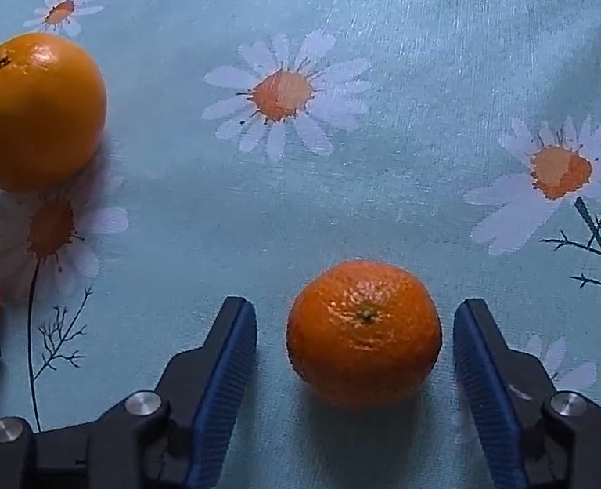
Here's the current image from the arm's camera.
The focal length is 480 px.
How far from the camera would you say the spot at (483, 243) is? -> 131 mm
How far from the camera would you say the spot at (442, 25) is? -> 166 mm
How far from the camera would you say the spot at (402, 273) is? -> 108 mm
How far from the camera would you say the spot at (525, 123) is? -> 144 mm
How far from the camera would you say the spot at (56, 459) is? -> 72 mm
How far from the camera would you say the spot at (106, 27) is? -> 197 mm
